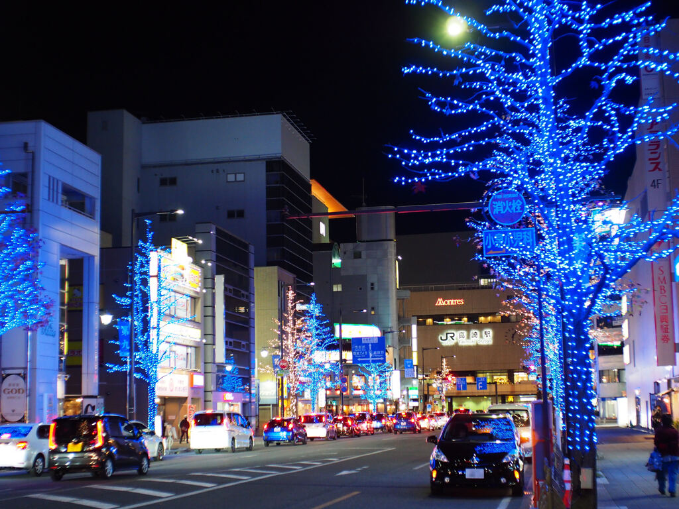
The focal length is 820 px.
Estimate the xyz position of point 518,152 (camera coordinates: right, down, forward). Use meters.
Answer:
(3.23, -1.84, 14.87)

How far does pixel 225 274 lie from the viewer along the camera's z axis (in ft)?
206

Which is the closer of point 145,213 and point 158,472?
point 158,472

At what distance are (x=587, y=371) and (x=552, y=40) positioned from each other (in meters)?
5.77

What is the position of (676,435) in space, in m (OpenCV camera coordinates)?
(7.15, 3.83, 17.44)

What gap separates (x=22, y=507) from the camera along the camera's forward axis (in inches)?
598

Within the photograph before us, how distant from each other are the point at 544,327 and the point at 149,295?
83.6 feet

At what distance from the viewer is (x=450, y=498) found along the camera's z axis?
16703mm

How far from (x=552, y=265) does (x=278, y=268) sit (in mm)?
61907

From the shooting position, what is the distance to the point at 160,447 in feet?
108

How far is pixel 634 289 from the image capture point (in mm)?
29000

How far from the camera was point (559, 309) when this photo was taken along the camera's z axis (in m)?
16.8

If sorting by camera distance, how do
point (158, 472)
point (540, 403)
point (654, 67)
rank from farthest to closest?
point (158, 472) > point (540, 403) > point (654, 67)

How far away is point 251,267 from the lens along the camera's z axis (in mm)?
69625

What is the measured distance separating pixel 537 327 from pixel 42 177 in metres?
24.7

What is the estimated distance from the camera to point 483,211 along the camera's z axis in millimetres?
18500

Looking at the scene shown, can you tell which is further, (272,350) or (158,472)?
(272,350)

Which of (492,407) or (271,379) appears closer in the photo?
(492,407)

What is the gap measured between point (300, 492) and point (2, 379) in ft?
82.5

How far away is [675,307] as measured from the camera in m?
40.9

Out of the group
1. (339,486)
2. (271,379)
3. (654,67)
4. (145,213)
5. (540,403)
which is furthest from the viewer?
(271,379)

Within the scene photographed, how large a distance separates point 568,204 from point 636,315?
54.6 meters

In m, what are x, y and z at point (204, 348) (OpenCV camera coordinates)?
(-9.70, 6.74, 59.09)
